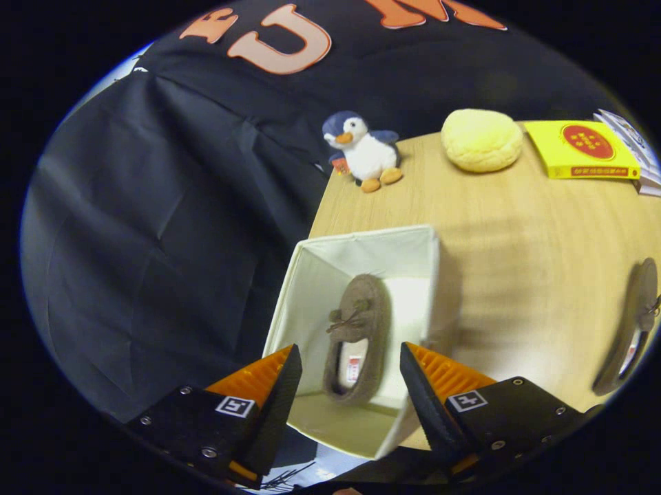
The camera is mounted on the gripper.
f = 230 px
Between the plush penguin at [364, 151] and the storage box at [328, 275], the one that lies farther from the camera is the plush penguin.
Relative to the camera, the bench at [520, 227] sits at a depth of 27.9 cm.
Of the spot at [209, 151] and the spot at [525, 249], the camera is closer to the spot at [525, 249].
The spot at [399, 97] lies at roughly 50.8 cm from the camera.
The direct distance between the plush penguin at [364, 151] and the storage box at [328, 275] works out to 34.4 cm.
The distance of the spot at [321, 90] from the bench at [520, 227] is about 73.5 cm.
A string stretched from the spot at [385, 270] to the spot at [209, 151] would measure 91.1 cm.
